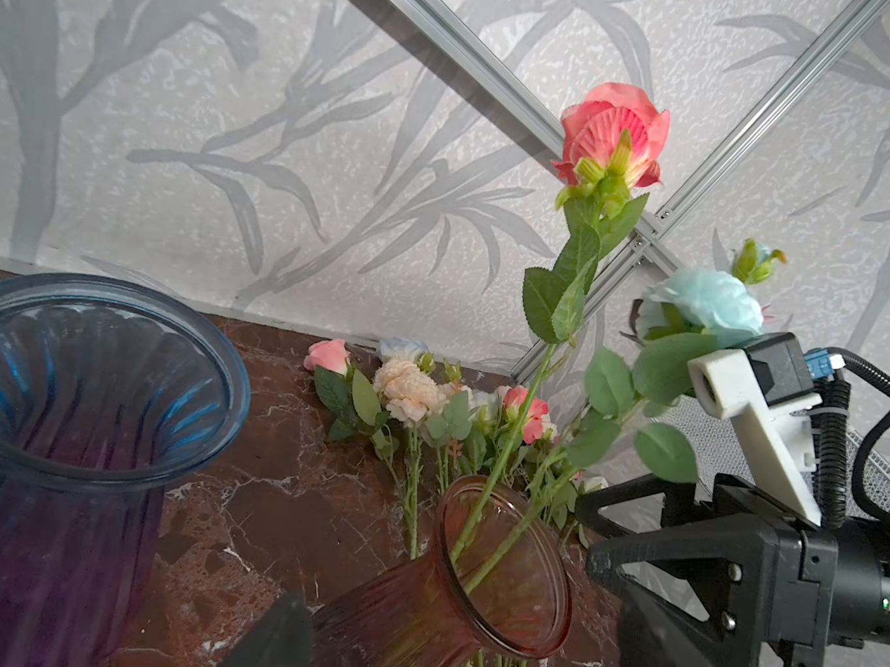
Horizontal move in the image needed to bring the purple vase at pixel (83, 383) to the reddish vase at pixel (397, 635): right.
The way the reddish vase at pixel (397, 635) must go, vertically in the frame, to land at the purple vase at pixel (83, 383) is up.
